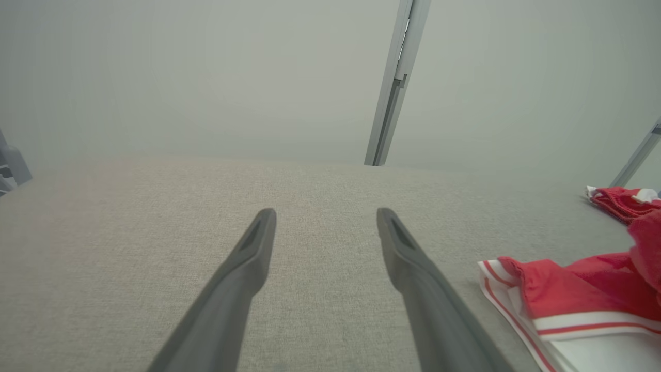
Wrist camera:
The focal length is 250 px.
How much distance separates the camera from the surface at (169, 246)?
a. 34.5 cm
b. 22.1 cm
b

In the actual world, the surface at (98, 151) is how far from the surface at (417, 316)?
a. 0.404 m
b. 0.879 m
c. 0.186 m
b

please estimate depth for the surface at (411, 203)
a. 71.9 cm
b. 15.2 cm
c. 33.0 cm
c

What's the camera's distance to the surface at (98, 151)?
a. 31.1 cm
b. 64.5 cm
b

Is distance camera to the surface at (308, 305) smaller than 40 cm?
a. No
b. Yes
b

